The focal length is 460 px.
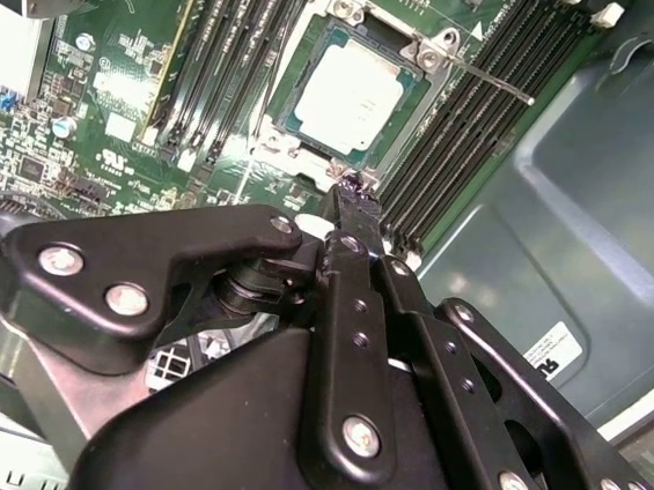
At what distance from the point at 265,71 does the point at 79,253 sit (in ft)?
0.555

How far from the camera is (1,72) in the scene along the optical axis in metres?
0.206

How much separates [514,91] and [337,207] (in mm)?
131

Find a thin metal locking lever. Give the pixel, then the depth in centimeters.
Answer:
(489, 80), 22.3 centimeters

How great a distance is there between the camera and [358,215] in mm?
150

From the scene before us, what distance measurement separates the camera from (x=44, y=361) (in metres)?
0.064

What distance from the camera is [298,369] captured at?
0.079 meters

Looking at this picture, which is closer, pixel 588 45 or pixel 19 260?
pixel 19 260

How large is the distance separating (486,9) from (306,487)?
21.6cm

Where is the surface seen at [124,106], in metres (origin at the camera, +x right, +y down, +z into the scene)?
(-0.102, -0.069, 0.224)

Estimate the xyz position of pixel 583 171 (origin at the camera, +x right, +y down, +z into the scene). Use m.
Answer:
(0.111, -0.032, 0.200)

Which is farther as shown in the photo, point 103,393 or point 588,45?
point 588,45

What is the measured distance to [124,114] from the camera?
22.7 cm

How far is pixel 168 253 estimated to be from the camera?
0.271 feet

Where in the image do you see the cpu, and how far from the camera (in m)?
[350,94], 0.219 m

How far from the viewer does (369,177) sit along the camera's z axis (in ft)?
0.818

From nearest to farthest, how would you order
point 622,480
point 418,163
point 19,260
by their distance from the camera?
point 19,260, point 622,480, point 418,163

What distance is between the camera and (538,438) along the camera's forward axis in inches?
3.88

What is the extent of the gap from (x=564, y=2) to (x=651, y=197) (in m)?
0.092
